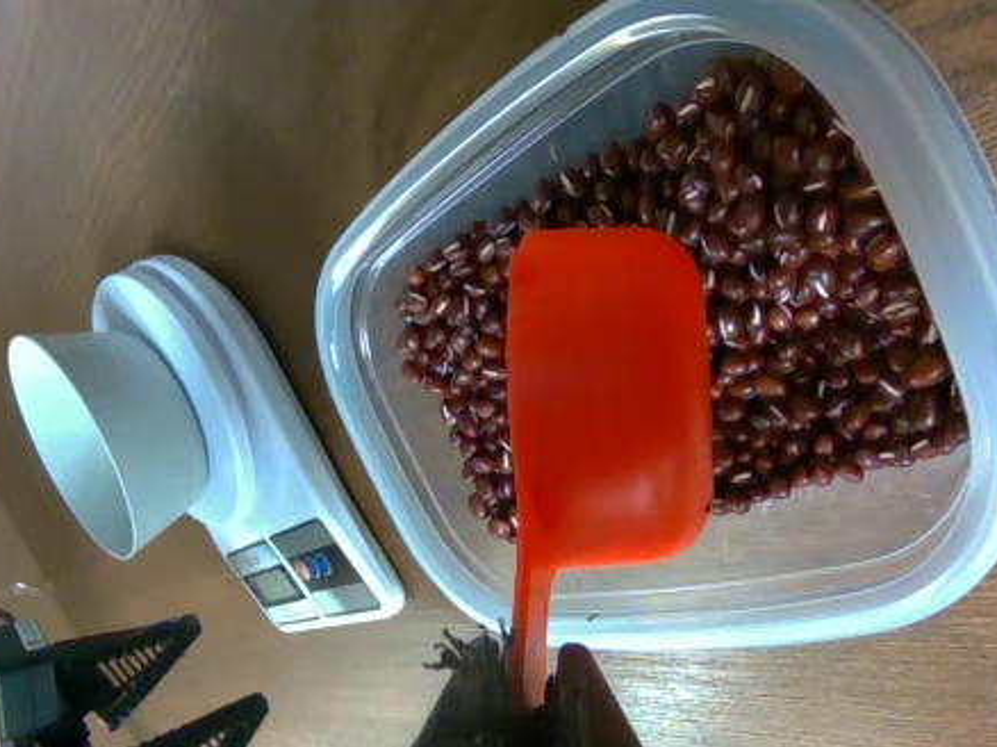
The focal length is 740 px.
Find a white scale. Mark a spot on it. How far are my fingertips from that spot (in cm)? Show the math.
Where the fingertips would meet: at (540, 679), depth ~ 9.5 cm
White scale: at (272, 509), depth ~ 39.0 cm
Ahead = object depth - fingertip depth = 39.0 - 9.5 = 29.5 cm
Right of the fingertips ~ -14.3 cm
Down from the fingertips ~ 1.9 cm
Distance = sqrt(ahead**2 + right**2 + down**2) = sqrt(29.5**2 + (-14.3)**2 + 1.9**2) = 32.8 cm
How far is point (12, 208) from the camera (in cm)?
54.5
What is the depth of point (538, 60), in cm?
12.6
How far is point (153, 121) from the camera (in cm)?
36.6
